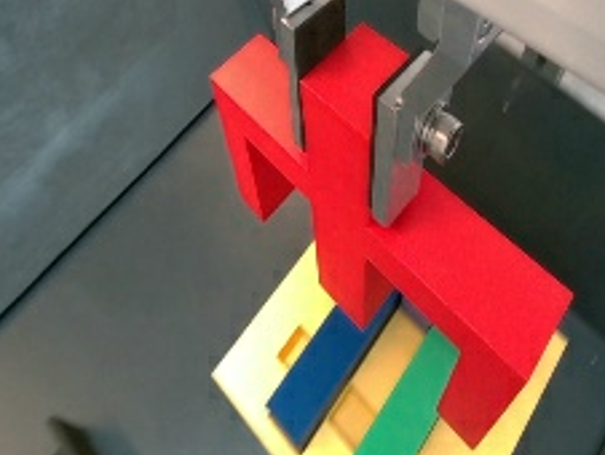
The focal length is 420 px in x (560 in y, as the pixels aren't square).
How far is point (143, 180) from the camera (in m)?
0.524
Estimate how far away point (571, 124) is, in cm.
34.8
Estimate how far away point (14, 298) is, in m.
0.465
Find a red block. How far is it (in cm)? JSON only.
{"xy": [477, 285], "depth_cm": 13.9}
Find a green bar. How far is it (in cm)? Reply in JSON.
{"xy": [392, 442], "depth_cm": 32.9}
